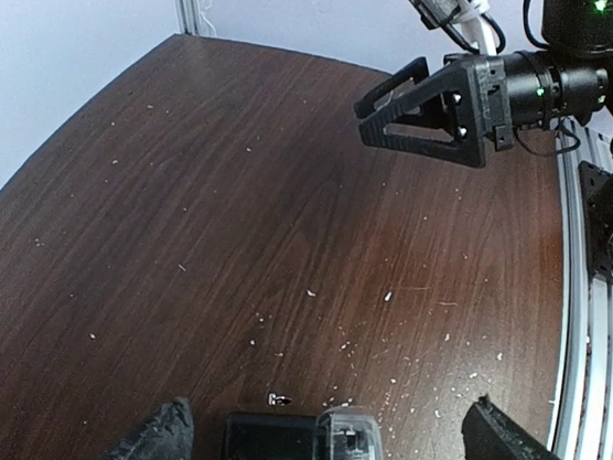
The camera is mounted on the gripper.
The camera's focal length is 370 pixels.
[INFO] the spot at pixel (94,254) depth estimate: 34.3 cm
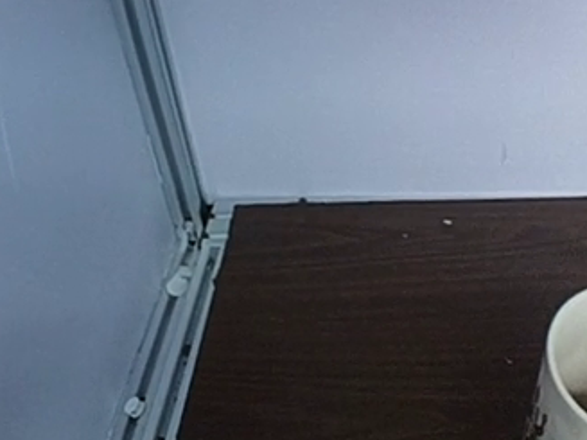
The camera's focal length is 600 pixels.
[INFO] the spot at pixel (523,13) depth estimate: 45.9 cm
